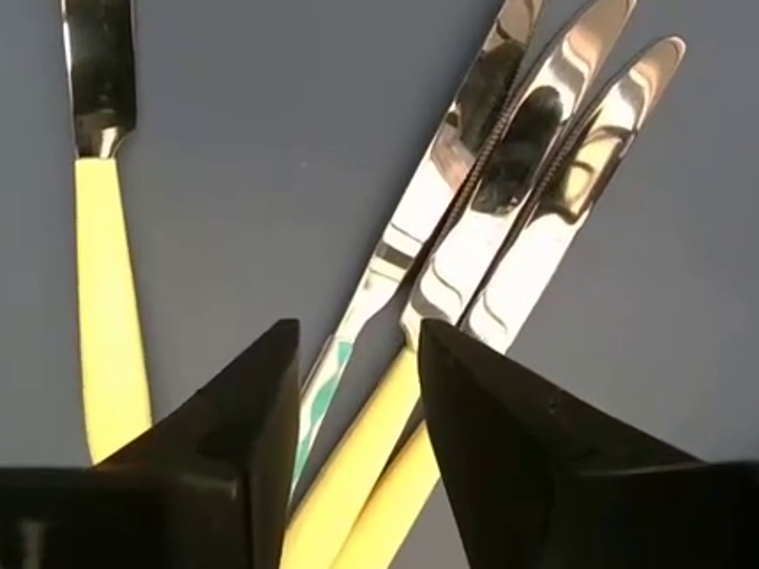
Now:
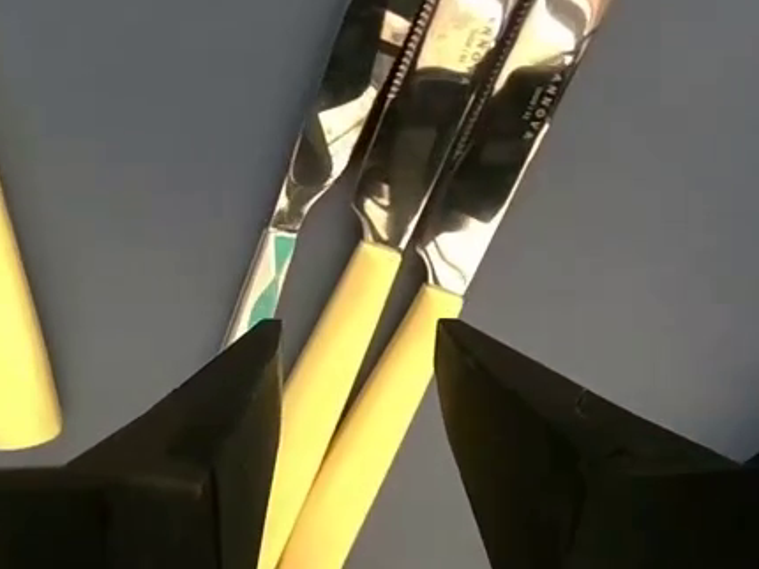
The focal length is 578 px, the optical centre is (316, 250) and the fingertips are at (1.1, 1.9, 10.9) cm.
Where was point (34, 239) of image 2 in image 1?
[160, 349]
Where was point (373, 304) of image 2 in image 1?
[406, 401]
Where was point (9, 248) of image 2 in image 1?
[138, 343]
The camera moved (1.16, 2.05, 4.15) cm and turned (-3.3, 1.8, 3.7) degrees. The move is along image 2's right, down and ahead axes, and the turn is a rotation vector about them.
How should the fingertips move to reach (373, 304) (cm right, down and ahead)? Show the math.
Match in image 1: (406, 401)
Lens distortion: small
Corrected for the turn = (406, 401) rotated by (3.3, -1.8, -3.7) degrees = (395, 360)
Shift in y = 360 − 304 = 56 px
Pixels from centre = 360 − 250 = 110 px
Depth = (focal length × move down − pixels from centre × move ahead) / shift = (578 × 2.05 − 110 × 4.15) / 56 = (1184.9 − 456.5) / 56 = 728.4 / 56 = 13.0 cm
Right of the camera = (x − centre x) × depth / focal length = (373 − 316) × 13.0 / 578 = 1.3 cm
Down from the camera = (y − centre y) × depth / focal length = (304 − 250) × 13.0 / 578 = 1.2 cm
From the fingertips = (right, down, depth) − fingertips = (1.3, 1.2, 13.0) − (1.1, 1.9, 10.9) = (0.2, -0.7, 2.1) cm
Between the fingers? no
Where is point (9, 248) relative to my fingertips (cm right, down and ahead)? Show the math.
Match in image 1: (138, 343)
Lens distortion: small
Corrected for the turn = (138, 343) rotated by (3.3, -1.8, -3.7) degrees = (125, 322)
Shift in x = 125 − 9 = 116 px
Pixels from centre = 125 − 316 = -191 px
Depth = (focal length × move right − pixels from centre × move ahead) / shift = (578 × 1.16 − (-191) × 4.15) / 116 = (670.48 − (-792.65)) / 116 = 1463.13 / 116 = 12.6 cm
Right of the camera = (x − centre x) × depth / focal length = (9 − 316) × 12.6 / 578 = -6.7 cm
Down from the camera = (y − centre y) × depth / focal length = (248 − 250) × 12.6 / 578 = 0.0 cm
From the fingertips = (right, down, depth) − fingertips = (-6.7, 0.0, 12.6) − (1.1, 1.9, 10.9) = (-7.8, -1.9, 1.7) cm
Between the fingers? no
